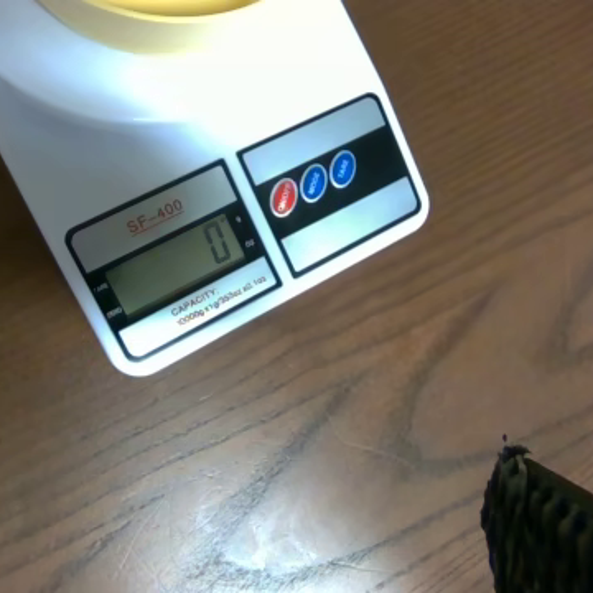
To slide the display away from the centre of the photo, which side of it should I push, left or right? -> Right.
Which of the red button seen at (x=284, y=191) or the display does not have the other one to its right, from the camera's view? -> The red button.
